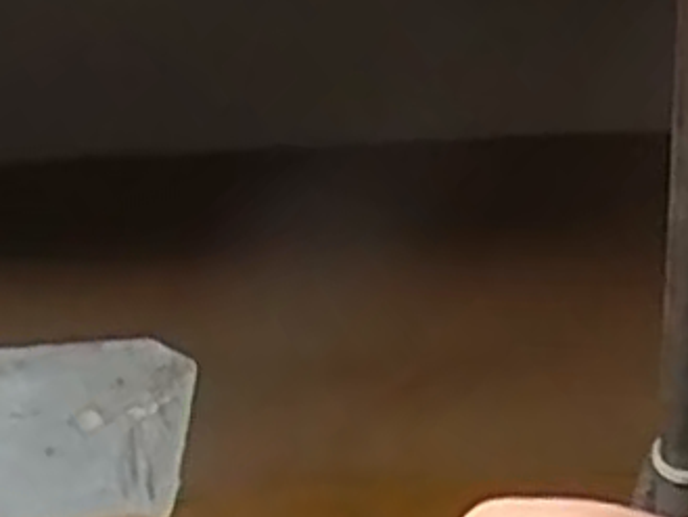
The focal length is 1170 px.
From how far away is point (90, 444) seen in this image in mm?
655

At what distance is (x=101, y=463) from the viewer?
63.9cm

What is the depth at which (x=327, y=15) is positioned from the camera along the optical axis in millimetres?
1237

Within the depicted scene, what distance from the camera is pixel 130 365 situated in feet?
2.378

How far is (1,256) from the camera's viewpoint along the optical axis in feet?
4.951

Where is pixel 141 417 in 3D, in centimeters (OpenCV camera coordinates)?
(-11.6, 9.0, 67.1)

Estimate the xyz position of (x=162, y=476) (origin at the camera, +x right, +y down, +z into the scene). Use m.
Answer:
(-0.097, 0.115, 0.624)

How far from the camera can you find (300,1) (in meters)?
1.221

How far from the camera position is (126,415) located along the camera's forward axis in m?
0.675

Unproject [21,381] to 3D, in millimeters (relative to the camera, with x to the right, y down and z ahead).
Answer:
(-198, 75, 717)

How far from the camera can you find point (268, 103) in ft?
4.201

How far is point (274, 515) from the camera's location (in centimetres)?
136.7
